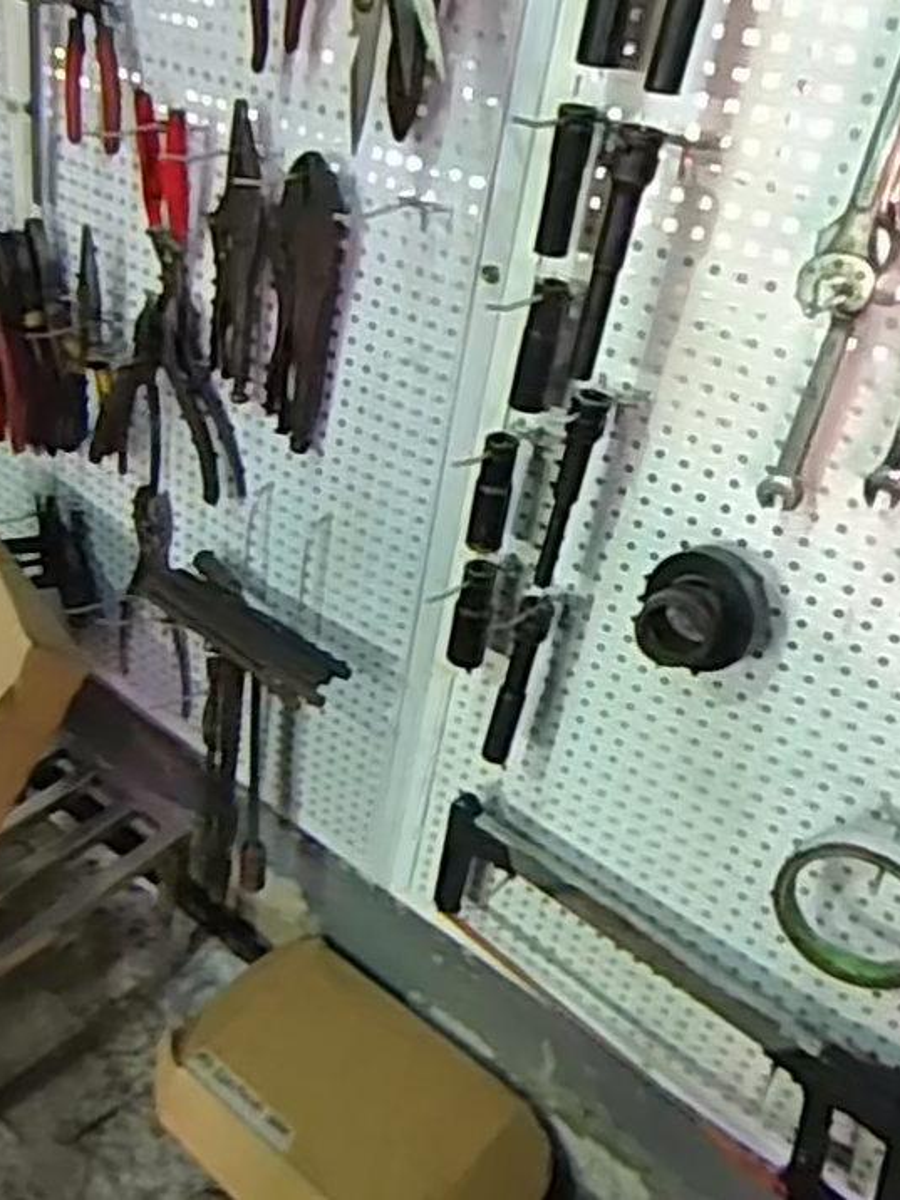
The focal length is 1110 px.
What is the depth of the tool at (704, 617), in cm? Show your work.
Opposite edges: (634, 617), (773, 616)
Real size across the view ≈ 8.1 cm
Size in pixels = sqrt((773 - 634)^2 + (617 - 616)^2) = 139 px
Distance = focal length * real size / size in pixels = 1110 * 8.1 / 139 = 64.7 cm
